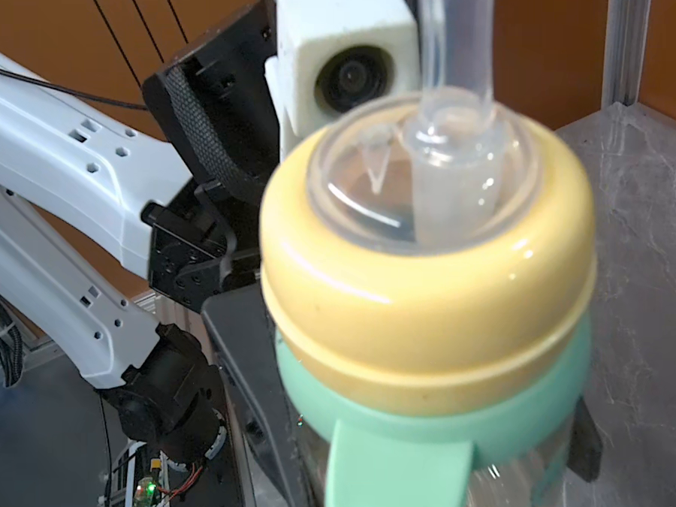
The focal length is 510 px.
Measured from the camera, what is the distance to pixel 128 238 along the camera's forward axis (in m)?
0.303

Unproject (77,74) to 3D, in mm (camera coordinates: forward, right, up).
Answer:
(649, -300, 189)

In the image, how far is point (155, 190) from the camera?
0.998 feet

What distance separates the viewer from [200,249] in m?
0.298

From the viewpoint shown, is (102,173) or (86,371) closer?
(102,173)

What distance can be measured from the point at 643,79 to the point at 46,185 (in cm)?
86.4

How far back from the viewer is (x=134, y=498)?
0.519m

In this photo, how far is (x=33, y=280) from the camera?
39.4 centimetres

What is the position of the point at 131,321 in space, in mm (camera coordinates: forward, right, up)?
(441, -173, -56)

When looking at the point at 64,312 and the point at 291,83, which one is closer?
the point at 291,83

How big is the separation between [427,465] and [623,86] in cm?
93.4

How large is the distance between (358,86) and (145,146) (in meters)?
0.219

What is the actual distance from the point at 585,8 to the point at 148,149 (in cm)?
72.4

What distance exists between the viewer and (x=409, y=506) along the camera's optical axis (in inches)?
2.91

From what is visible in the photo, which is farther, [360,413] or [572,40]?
[572,40]

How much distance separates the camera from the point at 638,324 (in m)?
0.500

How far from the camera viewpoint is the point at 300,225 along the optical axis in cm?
7.8

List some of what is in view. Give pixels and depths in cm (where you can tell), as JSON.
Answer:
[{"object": "pale yellow collar", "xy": [426, 318], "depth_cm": 6.8}, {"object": "clear straw", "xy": [452, 34]}]
